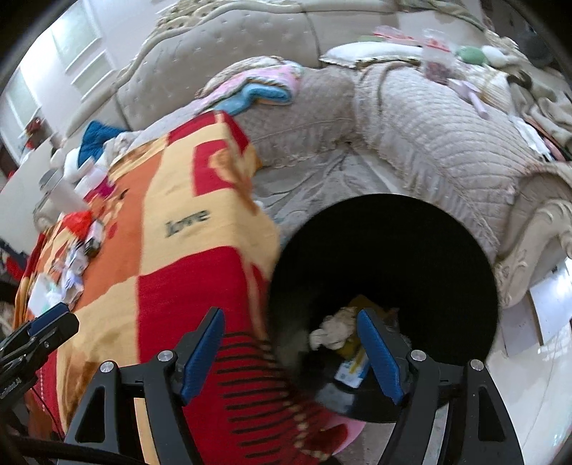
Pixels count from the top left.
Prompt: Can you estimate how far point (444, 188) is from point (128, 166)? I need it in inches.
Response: 33.8 inches.

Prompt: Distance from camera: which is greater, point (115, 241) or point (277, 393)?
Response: Point (115, 241).

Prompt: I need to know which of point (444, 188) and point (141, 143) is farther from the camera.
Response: Point (141, 143).

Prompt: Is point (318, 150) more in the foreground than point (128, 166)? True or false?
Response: False.

